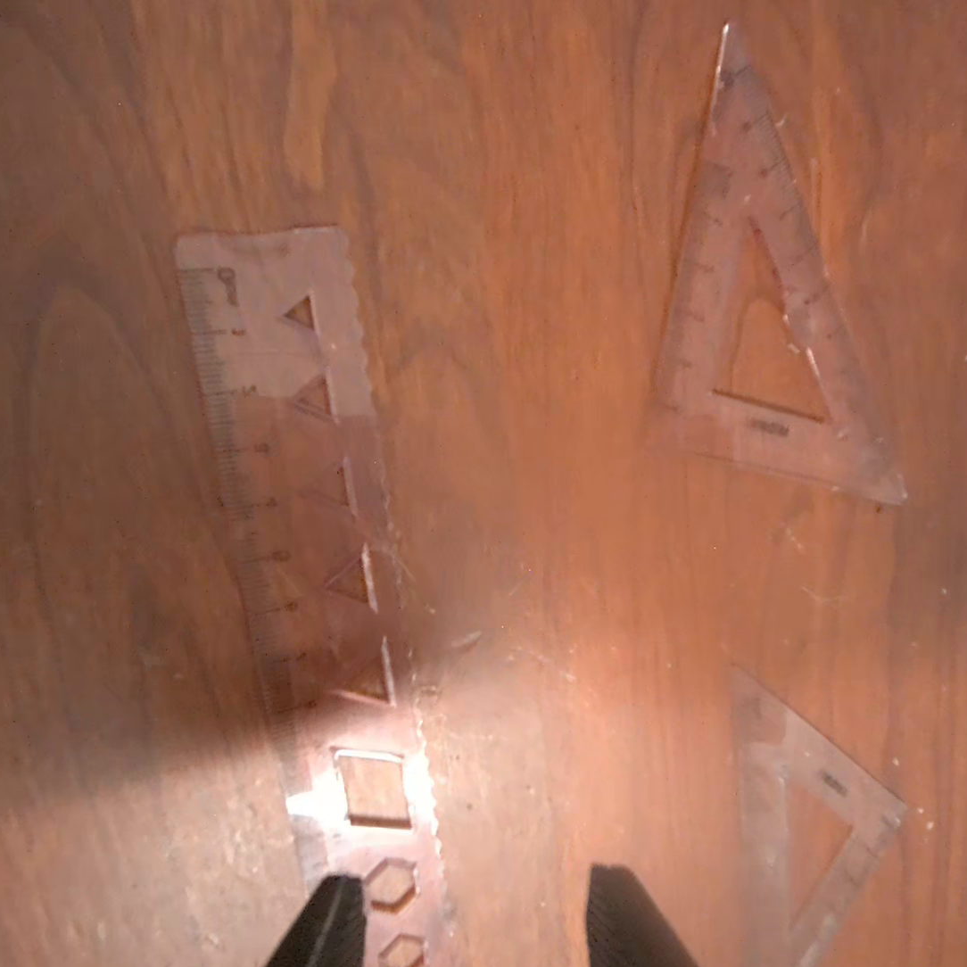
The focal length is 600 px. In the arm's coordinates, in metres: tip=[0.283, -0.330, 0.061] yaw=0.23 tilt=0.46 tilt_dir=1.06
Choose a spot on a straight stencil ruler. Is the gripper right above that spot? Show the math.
Straight stencil ruler: pixel (306, 481)
Where the gripper would land: (421, 748)
Error right in the image ≈ -0.023 m
Error up in the image ≈ 0.058 m
Image right, in the arm's axes = (cos(yaw), sin(yaw)) = (cos(0.23), sin(0.23)) = (0.974, 0.228)
Image up, in the arm's axes = (-sin(yaw), cos(yaw)) = (-0.228, 0.974)
Move = error right × image right + error up × image up = -0.023 × (0.974, 0.228) + 0.058 × (-0.228, 0.974) = (-0.036, 0.051) m
Goal = tip + move = (0.283, -0.330) + (-0.036, 0.051) = (0.247, -0.279) m
Distance to move = √((-0.036)² + 0.051²) = 0.062 m
Lined up (within 0.02 m)? 0.062 ≥ 0.02, so no
